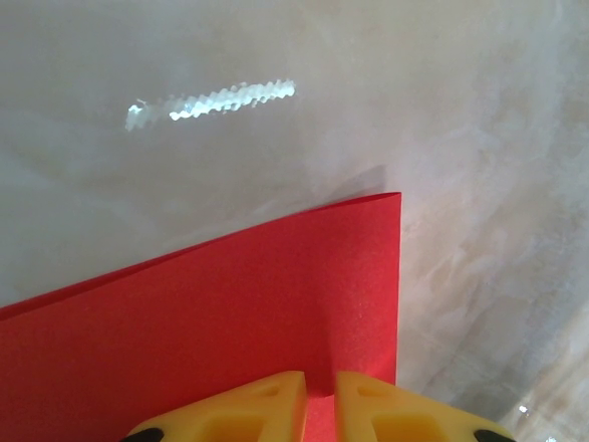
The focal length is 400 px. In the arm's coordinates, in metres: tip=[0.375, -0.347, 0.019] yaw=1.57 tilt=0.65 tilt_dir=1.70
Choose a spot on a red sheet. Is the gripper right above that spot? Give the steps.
Red sheet: at (112, 351)
Spot straight below the gripper: (313, 384)
Error right in the picture ≈ -0.040 m
Error up in the picture ≈ 0.026 m
Picture right, in the arm's axes = (cos(yaw), sin(yaw)) = (cos(1.57), sin(1.57)) = (0.001, 1.000)
Picture up, in the arm's axes = (-sin(yaw), cos(yaw)) = (-1.000, 0.001)
Move = error right × picture right + error up × picture up = -0.040 × (0.001, 1.000) + 0.026 × (-1.000, 0.001) = (-0.026, -0.040) m
Target = tip + move = (0.375, -0.347) + (-0.026, -0.040) = (0.349, -0.387) m
Distance to move = √((-0.026)² + (-0.040)²) = 0.048 m
Lined up (within 0.02 m)? 0.048 ≥ 0.02, so no
